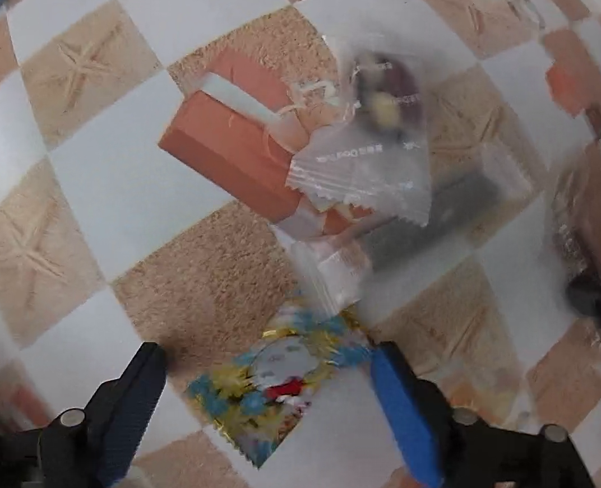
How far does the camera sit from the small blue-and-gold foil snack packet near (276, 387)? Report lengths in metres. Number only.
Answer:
0.099
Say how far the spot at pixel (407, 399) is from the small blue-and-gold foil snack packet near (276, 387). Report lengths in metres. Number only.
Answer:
0.040
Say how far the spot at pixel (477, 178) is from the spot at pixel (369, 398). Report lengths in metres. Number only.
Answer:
0.087
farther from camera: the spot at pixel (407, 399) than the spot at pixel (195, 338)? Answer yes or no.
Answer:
no
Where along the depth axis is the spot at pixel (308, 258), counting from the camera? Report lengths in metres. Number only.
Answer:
0.108
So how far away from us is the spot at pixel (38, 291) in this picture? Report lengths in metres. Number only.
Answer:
0.099
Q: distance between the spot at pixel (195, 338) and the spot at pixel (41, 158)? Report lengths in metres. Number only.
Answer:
0.091
